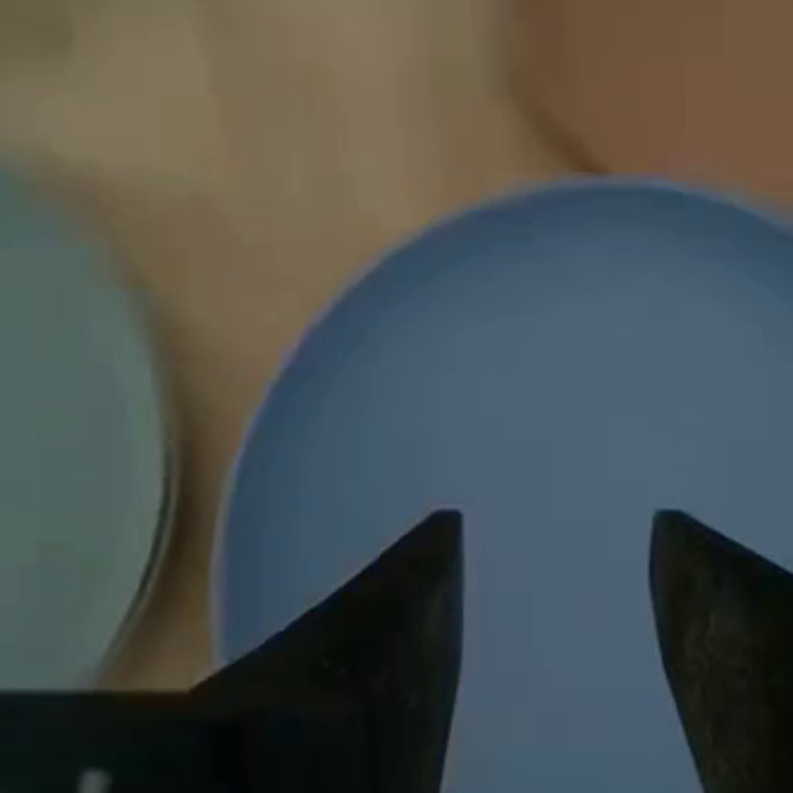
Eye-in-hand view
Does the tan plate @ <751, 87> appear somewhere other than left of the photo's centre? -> yes
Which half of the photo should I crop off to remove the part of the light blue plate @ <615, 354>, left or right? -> right
